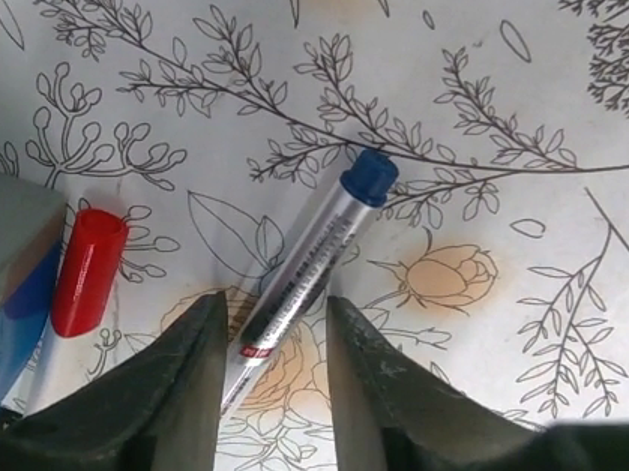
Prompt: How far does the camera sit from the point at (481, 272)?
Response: approximately 143 millimetres

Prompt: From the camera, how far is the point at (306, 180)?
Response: approximately 137 millimetres

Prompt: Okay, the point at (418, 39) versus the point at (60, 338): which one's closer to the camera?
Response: the point at (418, 39)

